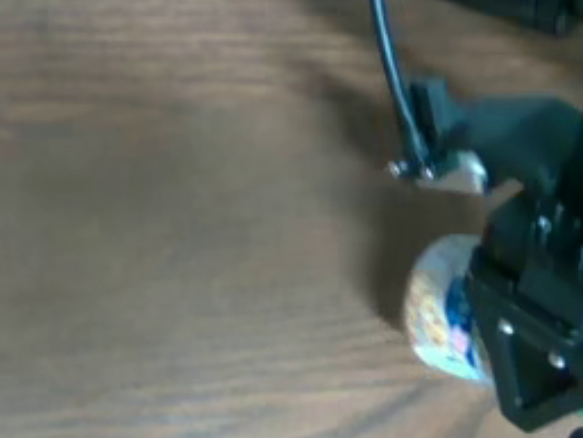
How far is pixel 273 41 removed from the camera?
18.68 inches

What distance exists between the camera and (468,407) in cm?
42.7

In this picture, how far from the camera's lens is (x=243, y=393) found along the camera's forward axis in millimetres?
399

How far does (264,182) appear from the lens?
1.449 ft

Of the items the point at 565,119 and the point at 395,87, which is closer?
the point at 565,119

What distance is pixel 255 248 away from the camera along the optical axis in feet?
1.401

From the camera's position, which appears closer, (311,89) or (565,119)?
(565,119)

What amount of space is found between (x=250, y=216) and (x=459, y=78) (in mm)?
174

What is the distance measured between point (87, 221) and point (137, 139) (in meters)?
0.059

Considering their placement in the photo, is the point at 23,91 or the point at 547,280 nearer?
the point at 547,280

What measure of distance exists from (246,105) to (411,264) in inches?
5.43

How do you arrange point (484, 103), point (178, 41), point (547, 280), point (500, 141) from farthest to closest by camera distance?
point (178, 41)
point (484, 103)
point (500, 141)
point (547, 280)

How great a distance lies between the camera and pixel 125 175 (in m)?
0.422

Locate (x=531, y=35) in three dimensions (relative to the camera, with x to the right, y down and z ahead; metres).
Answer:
(0.162, -0.126, 0.525)

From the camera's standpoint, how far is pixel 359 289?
43.4 cm

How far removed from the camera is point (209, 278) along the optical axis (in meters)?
0.415

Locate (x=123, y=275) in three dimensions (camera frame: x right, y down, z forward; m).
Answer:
(-0.094, 0.032, 0.403)

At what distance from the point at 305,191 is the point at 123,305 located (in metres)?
0.127

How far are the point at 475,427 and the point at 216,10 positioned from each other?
0.968 feet

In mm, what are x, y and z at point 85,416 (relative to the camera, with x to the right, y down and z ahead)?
(-108, 103, 375)

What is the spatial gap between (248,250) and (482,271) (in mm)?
166

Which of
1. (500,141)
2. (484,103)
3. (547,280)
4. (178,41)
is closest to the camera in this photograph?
(547,280)

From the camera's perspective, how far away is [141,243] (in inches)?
16.20
